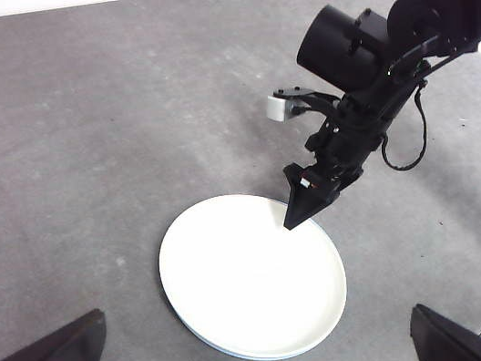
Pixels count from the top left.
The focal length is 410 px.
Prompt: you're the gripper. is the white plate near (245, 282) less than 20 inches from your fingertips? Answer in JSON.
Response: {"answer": true}

